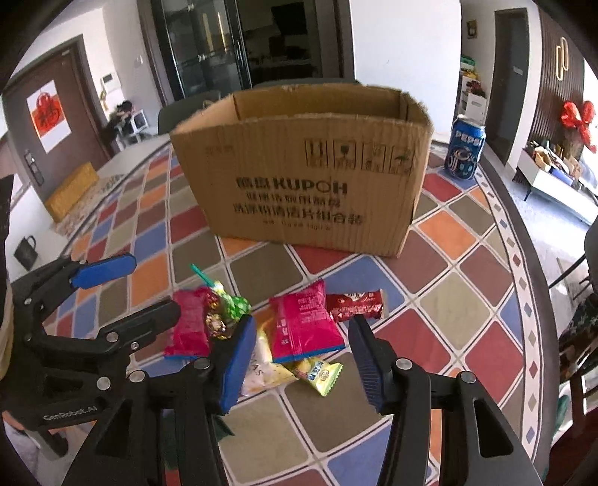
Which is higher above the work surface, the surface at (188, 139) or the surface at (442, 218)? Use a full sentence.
The one that's higher is the surface at (188, 139).
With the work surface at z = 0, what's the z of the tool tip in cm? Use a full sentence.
The tool tip's height over the work surface is 7.5 cm.
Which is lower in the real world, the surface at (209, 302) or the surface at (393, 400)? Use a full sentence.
The one that's lower is the surface at (209, 302).
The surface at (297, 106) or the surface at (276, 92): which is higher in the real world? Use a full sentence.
The one that's higher is the surface at (276, 92).
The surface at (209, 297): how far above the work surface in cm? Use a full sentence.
The surface at (209, 297) is 1.6 cm above the work surface.
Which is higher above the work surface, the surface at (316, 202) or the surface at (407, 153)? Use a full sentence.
Of the surface at (316, 202) and the surface at (407, 153), the surface at (407, 153) is higher.
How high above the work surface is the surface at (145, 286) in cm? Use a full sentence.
Relative to the work surface, the height of the surface at (145, 286) is 0.0 cm.
